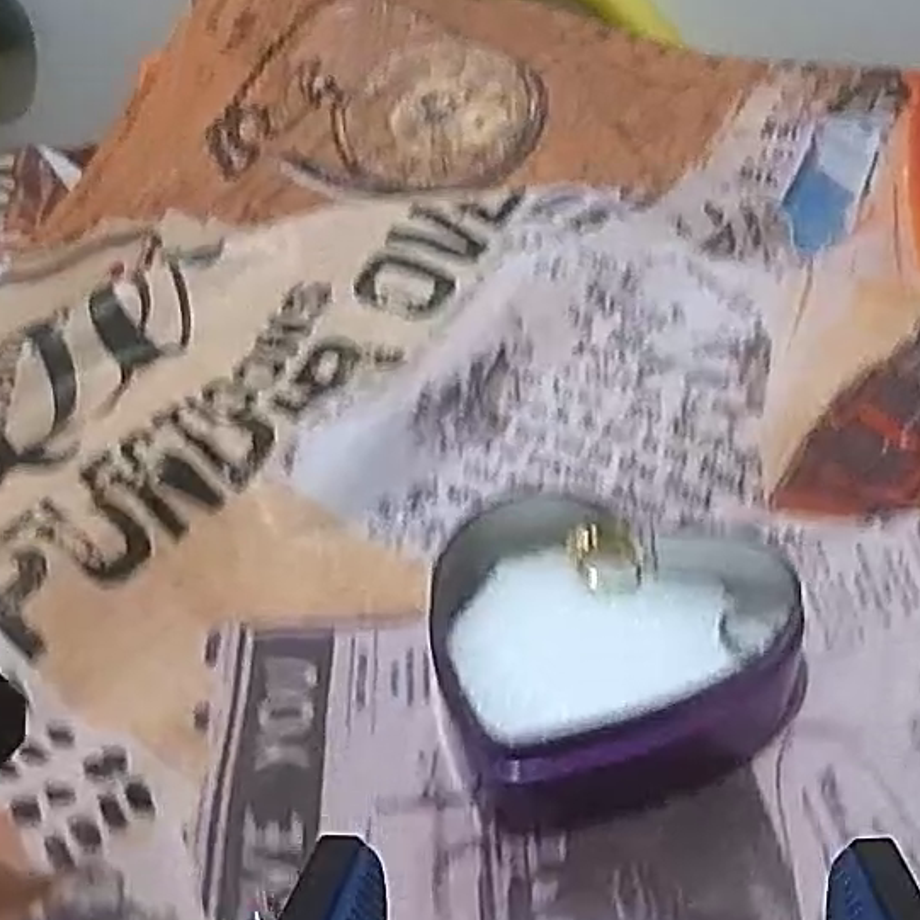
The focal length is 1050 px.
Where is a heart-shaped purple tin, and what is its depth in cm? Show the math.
Pixel: (613, 669)
Edges: (435, 671), (804, 630)
Span in the image = √((804 - 435)² + (671 - 630)²) = 371 px
Real span ≈ 9.3 cm
Distance from the camera = focal length × real span / span in the image = 1050 × 9.3 / 371 = 26.3 cm
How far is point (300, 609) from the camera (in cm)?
31.2
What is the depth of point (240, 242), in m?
0.416
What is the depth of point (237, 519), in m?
0.326
